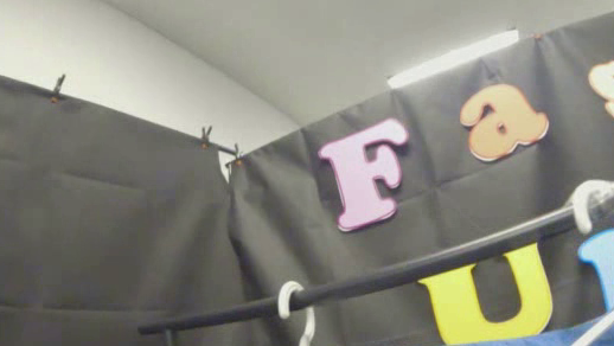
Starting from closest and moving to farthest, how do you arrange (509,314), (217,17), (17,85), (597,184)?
(597,184)
(509,314)
(17,85)
(217,17)

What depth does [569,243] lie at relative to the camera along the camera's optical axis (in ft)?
2.355

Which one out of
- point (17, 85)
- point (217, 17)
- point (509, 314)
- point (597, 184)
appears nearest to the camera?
point (597, 184)

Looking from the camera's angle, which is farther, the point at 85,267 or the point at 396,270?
the point at 85,267

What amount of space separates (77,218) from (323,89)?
227.0 centimetres

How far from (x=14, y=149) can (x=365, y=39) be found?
2.239 m

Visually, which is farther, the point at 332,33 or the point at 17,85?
the point at 332,33

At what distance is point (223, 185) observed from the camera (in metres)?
1.362

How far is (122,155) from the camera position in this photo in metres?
1.090

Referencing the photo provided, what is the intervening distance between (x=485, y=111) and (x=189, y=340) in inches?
43.16

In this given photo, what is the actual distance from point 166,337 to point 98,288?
53.1cm

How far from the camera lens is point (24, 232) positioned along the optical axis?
2.307 ft

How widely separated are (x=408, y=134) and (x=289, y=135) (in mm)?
441

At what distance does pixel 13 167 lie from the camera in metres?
0.760

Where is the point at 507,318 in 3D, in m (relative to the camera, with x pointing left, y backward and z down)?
(-0.469, -0.724, 0.366)

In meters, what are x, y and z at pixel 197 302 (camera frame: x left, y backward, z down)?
(0.308, -0.976, 0.412)

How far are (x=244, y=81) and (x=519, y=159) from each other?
85.00 inches

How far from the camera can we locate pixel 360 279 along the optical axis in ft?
0.950

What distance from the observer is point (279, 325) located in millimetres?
993

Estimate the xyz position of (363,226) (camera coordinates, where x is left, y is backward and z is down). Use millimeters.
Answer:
(-159, -1043, 170)

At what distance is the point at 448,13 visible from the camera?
221.4 cm

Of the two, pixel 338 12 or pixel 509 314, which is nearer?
pixel 509 314

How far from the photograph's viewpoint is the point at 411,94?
115.6 centimetres
